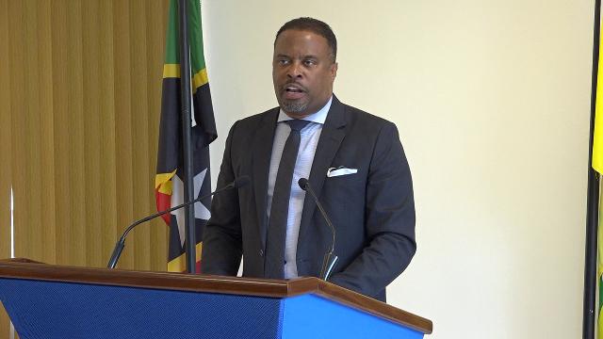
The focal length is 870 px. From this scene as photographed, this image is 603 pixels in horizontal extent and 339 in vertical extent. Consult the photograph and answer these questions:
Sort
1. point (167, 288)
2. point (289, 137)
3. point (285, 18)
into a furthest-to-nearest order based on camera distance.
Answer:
1. point (285, 18)
2. point (289, 137)
3. point (167, 288)

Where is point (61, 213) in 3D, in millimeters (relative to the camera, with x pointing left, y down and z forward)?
(1291, 236, 4668)

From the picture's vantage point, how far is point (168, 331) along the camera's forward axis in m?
1.65

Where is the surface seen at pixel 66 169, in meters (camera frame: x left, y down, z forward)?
(1.27, 0.00, 4.67)

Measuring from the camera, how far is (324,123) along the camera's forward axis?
2611 millimetres

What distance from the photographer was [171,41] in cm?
446

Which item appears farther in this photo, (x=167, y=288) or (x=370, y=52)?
(x=370, y=52)

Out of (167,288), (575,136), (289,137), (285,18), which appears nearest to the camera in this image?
(167,288)

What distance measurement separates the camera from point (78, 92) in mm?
4660

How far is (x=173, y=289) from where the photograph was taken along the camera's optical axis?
159 cm

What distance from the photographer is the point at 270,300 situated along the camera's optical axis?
1516 mm

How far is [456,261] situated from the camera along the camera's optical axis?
170 inches

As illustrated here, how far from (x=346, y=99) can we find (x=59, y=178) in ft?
5.23

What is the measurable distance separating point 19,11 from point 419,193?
7.43 feet

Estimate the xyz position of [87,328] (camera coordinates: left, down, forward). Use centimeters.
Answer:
(43, 32, 174)

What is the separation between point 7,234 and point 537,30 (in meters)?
2.85

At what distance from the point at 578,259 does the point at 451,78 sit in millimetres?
1061

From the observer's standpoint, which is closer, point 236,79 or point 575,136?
point 575,136

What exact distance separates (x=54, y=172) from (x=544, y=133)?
8.29 ft

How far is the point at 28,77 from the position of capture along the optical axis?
4.51 m

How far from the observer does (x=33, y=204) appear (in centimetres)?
457

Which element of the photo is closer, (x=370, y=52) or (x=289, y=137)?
(x=289, y=137)

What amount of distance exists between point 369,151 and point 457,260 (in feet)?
6.31
